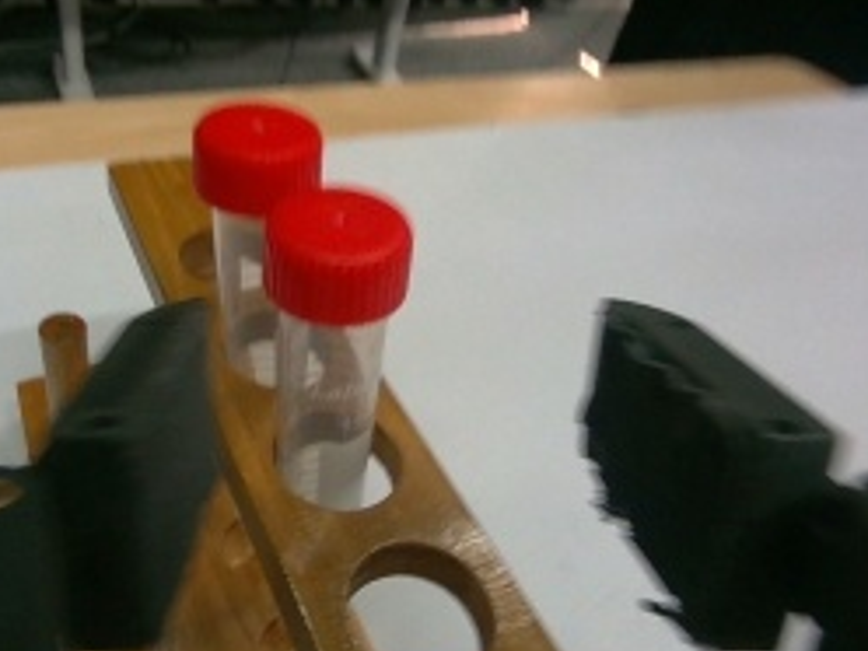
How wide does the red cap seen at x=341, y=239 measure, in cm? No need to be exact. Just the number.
2
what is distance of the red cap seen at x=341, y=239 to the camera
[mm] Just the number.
103
